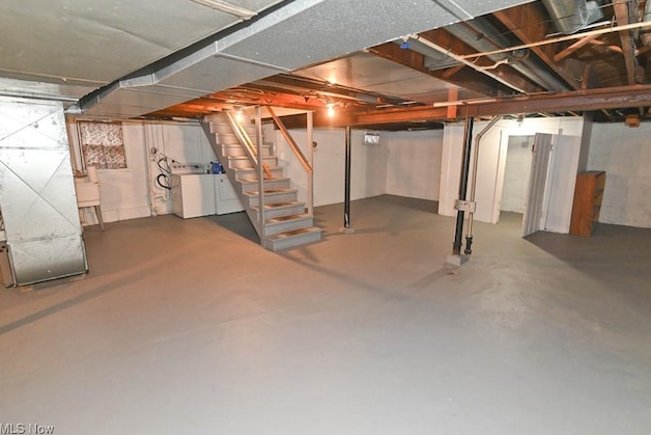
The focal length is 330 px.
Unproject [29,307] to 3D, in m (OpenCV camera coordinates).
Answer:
(-2.54, 0.77, 2.80)

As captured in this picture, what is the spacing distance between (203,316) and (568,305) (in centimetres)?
319

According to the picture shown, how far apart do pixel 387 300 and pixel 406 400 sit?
1198 millimetres

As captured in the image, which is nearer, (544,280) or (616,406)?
(616,406)

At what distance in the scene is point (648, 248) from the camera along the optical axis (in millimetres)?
4565

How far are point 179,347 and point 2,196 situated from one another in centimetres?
230

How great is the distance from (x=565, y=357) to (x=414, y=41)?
7.46 ft

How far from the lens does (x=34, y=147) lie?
305 cm

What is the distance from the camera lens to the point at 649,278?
11.5 ft

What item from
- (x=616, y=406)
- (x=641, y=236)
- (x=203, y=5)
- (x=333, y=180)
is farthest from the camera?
(x=333, y=180)

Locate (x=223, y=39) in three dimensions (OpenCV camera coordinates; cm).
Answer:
(-44, -76, 140)

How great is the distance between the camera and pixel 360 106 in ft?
14.8

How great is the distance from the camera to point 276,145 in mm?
6630

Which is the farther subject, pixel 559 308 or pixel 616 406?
pixel 559 308

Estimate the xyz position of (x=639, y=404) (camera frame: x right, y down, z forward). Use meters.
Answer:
(1.74, 1.04, 1.79)

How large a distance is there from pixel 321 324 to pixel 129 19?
2206 millimetres

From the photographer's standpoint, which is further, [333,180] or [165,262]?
[333,180]

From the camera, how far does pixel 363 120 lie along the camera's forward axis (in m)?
4.93

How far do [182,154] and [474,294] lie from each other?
5.96 metres

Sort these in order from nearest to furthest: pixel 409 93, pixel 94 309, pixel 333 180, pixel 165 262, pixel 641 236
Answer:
pixel 94 309 < pixel 409 93 < pixel 165 262 < pixel 641 236 < pixel 333 180

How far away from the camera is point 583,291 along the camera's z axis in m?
3.19

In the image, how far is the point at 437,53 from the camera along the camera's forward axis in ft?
6.91

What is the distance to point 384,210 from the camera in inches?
280
